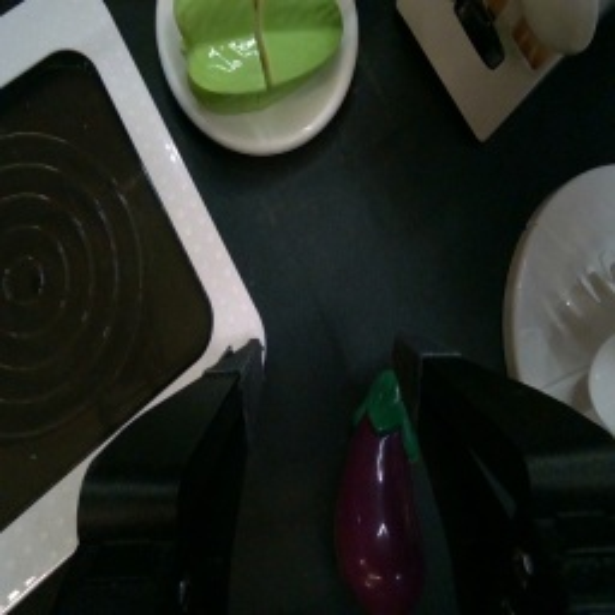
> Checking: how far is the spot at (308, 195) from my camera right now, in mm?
roughly 179 millimetres
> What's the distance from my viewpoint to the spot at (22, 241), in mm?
roughly 148 millimetres
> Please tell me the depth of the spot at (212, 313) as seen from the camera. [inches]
roughly 6 inches
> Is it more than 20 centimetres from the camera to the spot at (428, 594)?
no
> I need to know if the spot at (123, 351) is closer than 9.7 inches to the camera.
yes
